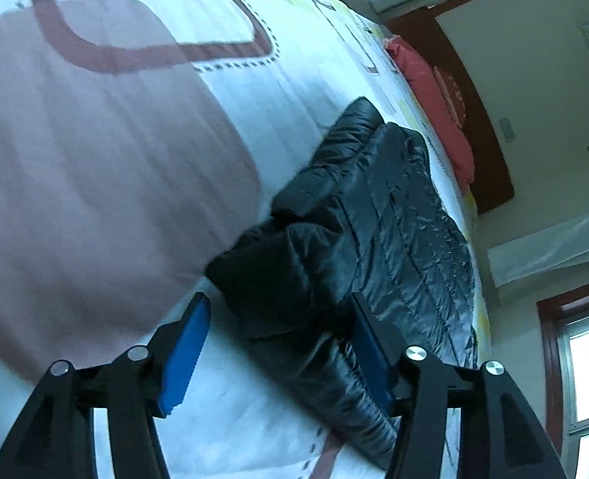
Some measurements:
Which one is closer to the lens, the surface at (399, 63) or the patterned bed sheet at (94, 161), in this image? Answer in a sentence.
Between the surface at (399, 63) and the patterned bed sheet at (94, 161), the lens is nearest to the patterned bed sheet at (94, 161).

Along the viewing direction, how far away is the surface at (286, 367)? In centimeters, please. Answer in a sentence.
The camera sees the surface at (286, 367) at a depth of 11.8 centimeters.

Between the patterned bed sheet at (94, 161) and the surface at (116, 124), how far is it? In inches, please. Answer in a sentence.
The estimated distance from the patterned bed sheet at (94, 161) to the surface at (116, 124) is 0.9 inches.

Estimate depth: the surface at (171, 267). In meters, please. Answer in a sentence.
From the viewpoint of this photo, the surface at (171, 267) is 0.107 meters away.

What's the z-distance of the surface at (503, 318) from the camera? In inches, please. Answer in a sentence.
From the viewpoint of this photo, the surface at (503, 318) is 37.7 inches away.

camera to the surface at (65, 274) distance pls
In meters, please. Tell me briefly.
The surface at (65, 274) sits 0.073 meters from the camera.

